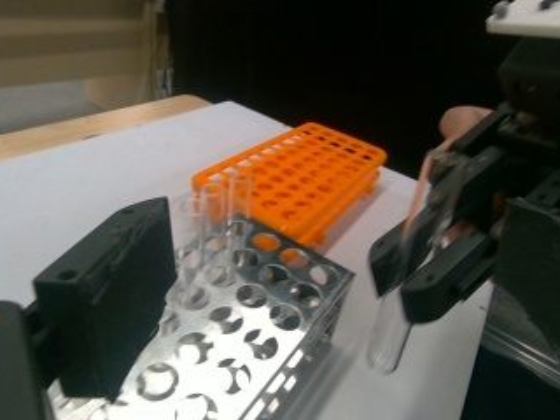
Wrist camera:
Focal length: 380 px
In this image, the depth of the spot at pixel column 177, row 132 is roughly 0.556 meters.
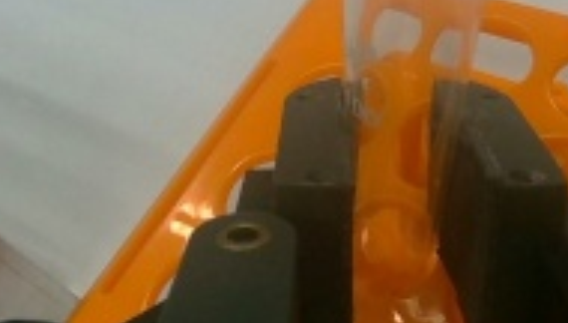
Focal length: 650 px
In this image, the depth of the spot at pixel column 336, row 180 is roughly 0.077 meters.
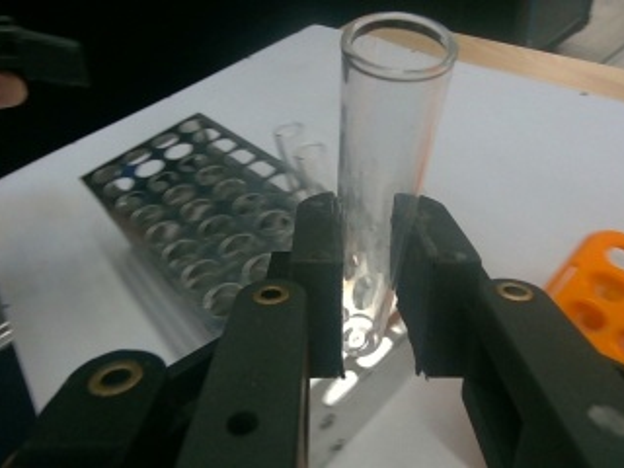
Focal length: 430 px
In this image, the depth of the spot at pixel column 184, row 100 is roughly 0.533 meters.
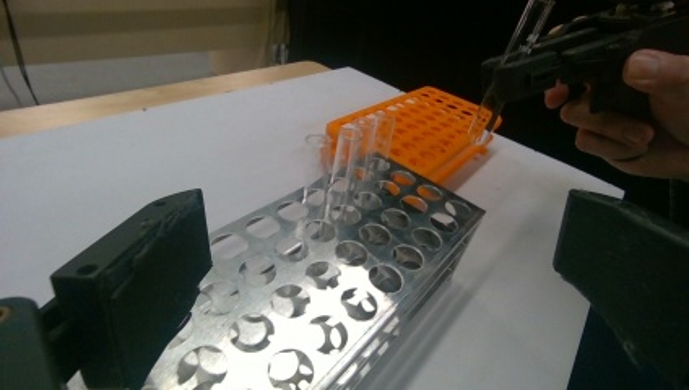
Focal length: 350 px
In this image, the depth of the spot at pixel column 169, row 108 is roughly 0.445 meters.
